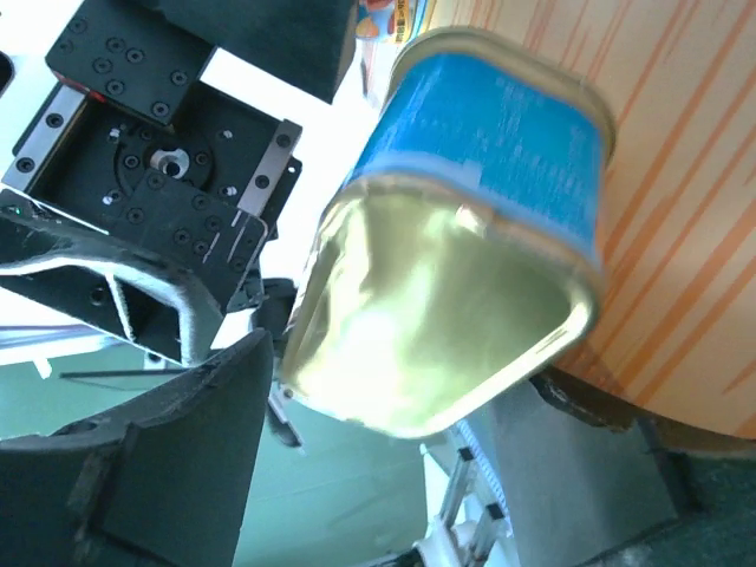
**What side-to-side motion aligns the claw with the tin at pixel 455,265 in cm?**
1.3 centimetres right.

**What depth would a depth sensor at the camera report for the tin at pixel 455,265 in cm?**
7.2 centimetres.

